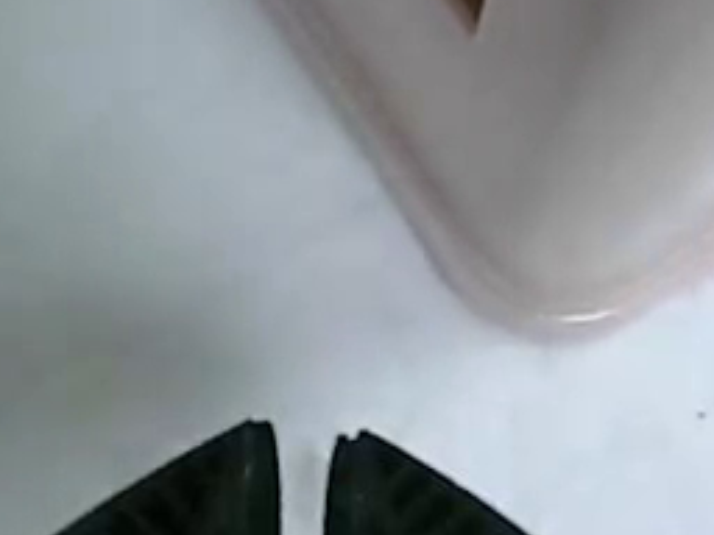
[request] Out of the surface at (592, 207) and the surface at (93, 458), which one is the farther away?
[reply] That's the surface at (93, 458).
[request] Work out how far the surface at (149, 199) is from the camera's viewpoint. In cm, please.
[reply] 18.1 centimeters.
[request] Work out how far the surface at (48, 430) is from the camera's viewpoint. In cm, please.
[reply] About 17.1 centimeters from the camera.
[request] Which is the more distant of the surface at (673, 257) and the surface at (497, 57)?
[reply] The surface at (673, 257) is farther.
[request] Give me the depth of the surface at (305, 394). In cm, please.
[reply] Depth: 17.3 centimeters.
[request] How far is it from the surface at (592, 207) over to the surface at (497, 57) in cm?
[reply] Close to 2.1 centimeters.
[request] How far apart, point to point, are the surface at (673, 257) and the surface at (305, 394) in cm?
[reply] About 5.4 centimeters, straight-line.
[request] How far is the surface at (149, 199) to the surface at (93, 458) in cm?
[reply] Straight line: 3.8 centimeters.
